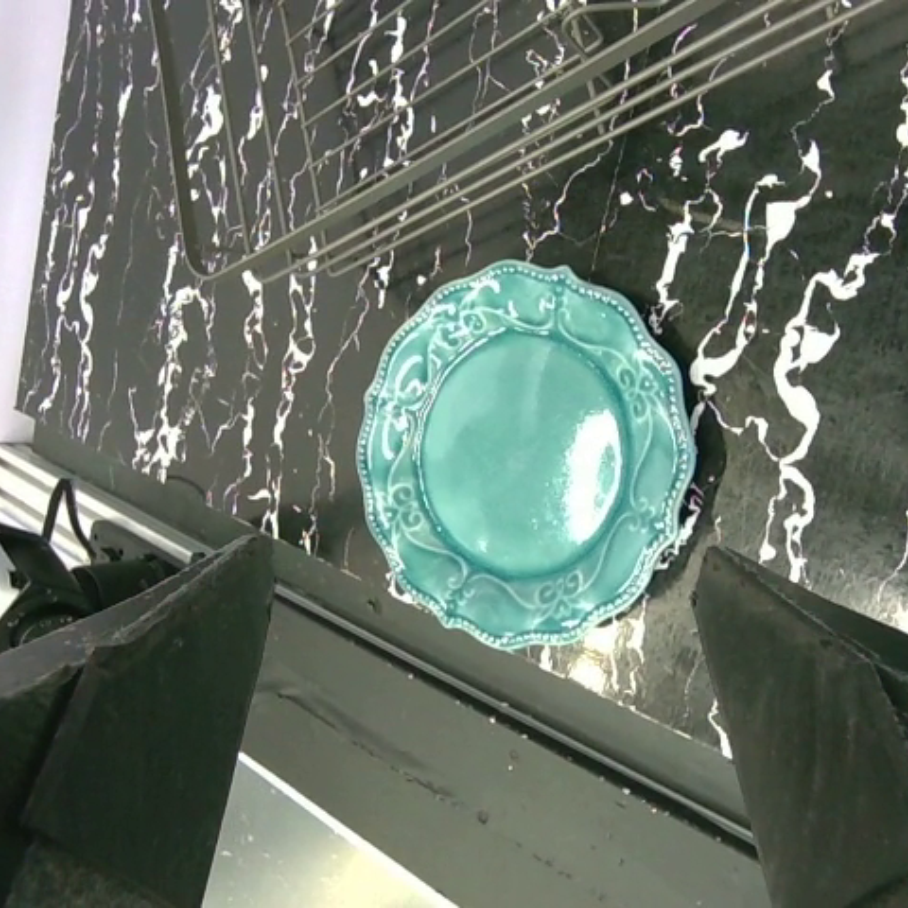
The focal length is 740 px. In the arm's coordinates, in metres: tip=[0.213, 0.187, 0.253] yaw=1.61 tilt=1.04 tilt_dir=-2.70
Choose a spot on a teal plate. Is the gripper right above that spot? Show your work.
Teal plate: at (526, 443)
Spot straight below the gripper: (765, 522)
Error right in the image ≈ -0.124 m
Error up in the image ≈ 0.042 m
Image right, in the arm's axes = (cos(yaw), sin(yaw)) = (cos(1.61), sin(1.61)) = (-0.039, 0.999)
Image up, in the arm's axes = (-sin(yaw), cos(yaw)) = (-0.999, -0.039)
Move = error right × image right + error up × image up = -0.124 × (-0.039, 0.999) + 0.042 × (-0.999, -0.039) = (-0.037, -0.126) m
New position = tip + move = (0.213, 0.187) + (-0.037, -0.126) = (0.176, 0.061) m
Length of the move = √((-0.037)² + (-0.126)²) = 0.131 m
Lined up (within 0.02 m)? 0.131 ≥ 0.02, so no
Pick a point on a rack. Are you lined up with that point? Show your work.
Rack: at (396, 114)
Spot straight below the gripper: (765, 522)
Error right in the image ≈ -0.216 m
Error up in the image ≈ 0.256 m
Image right, in the arm's axes = (cos(yaw), sin(yaw)) = (cos(1.61), sin(1.61)) = (-0.039, 0.999)
Image up, in the arm's axes = (-sin(yaw), cos(yaw)) = (-0.999, -0.039)
Move = error right × image right + error up × image up = -0.216 × (-0.039, 0.999) + 0.256 × (-0.999, -0.039) = (-0.247, -0.226) m
New position = tip + move = (0.213, 0.187) + (-0.247, -0.226) = (-0.034, -0.039) m
Length of the move = √((-0.247)² + (-0.226)²) = 0.335 m
Lined up (within 0.02 m)? 0.335 ≥ 0.02, so no
